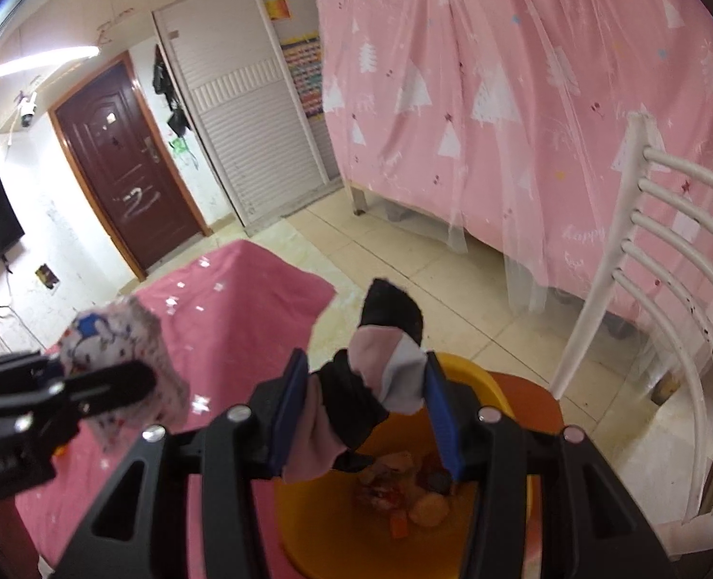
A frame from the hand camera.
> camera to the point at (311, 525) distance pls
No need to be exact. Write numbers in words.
twenty-three centimetres
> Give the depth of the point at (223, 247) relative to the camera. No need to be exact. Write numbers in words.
thirty-three centimetres
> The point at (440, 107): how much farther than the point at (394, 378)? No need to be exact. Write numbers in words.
eighty-two centimetres
